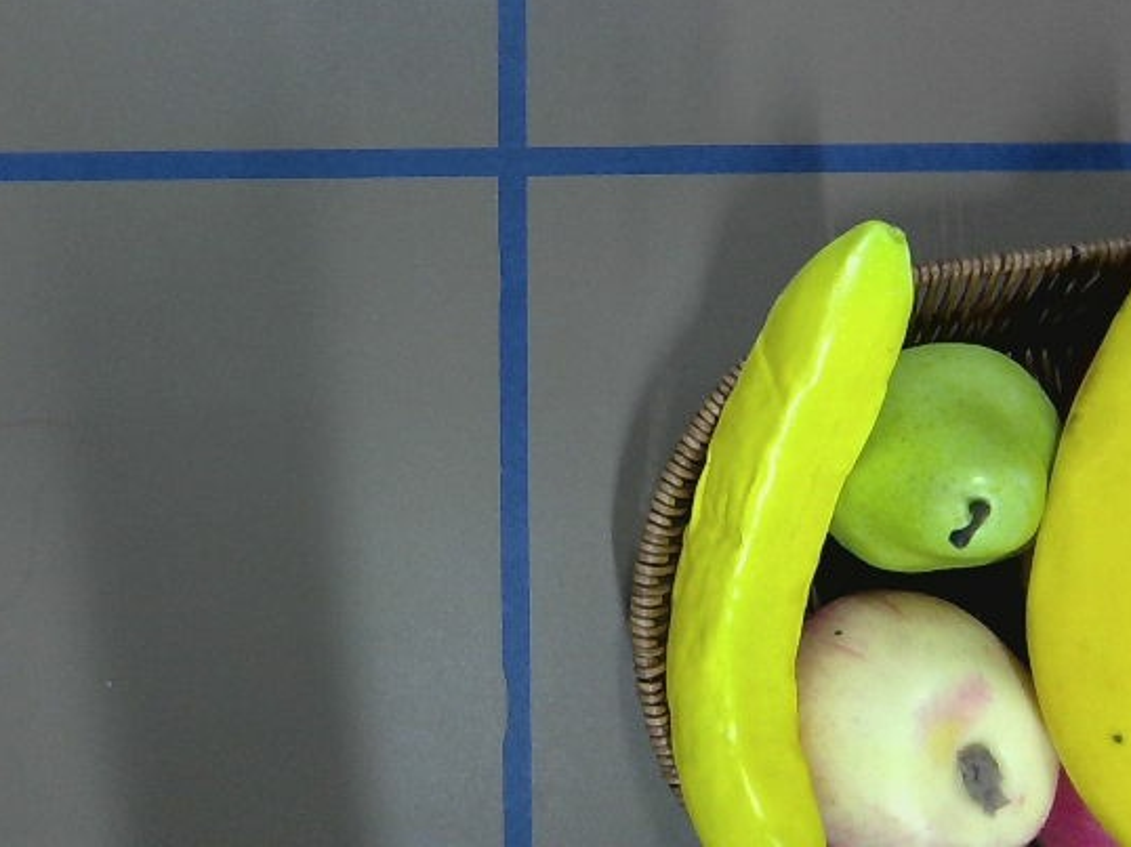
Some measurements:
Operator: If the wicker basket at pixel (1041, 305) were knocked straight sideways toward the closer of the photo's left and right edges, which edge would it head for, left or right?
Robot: Right.
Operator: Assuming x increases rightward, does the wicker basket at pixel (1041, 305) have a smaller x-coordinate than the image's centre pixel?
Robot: No.
